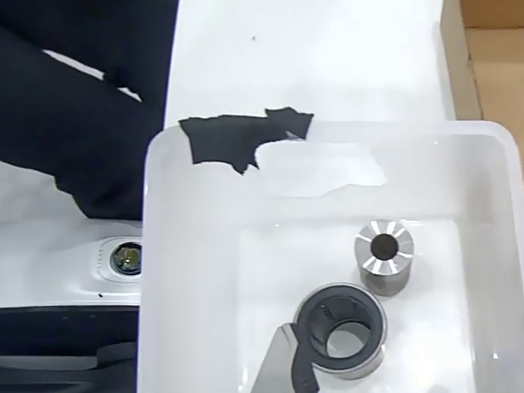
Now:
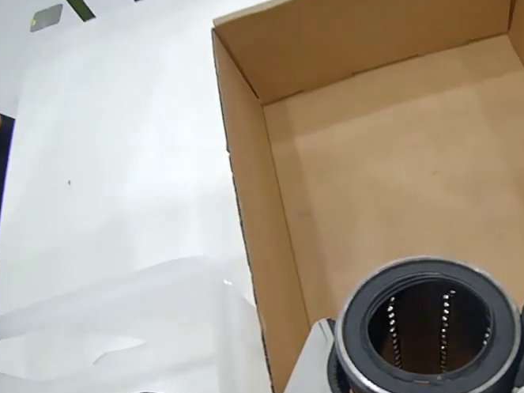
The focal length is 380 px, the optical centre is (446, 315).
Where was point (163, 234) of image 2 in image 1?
[347, 109]
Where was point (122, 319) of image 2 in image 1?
[399, 159]
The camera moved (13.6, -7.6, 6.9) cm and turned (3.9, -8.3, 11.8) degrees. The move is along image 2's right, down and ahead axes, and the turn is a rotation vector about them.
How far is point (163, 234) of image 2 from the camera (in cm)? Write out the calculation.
Match in image 1: (347, 109)
Lens distortion: too large to triangulate
Depth ≈ 26.5 cm
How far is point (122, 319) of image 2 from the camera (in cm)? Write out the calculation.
Match in image 1: (399, 159)
Lens distortion: too large to triangulate
Depth ≈ 16.8 cm
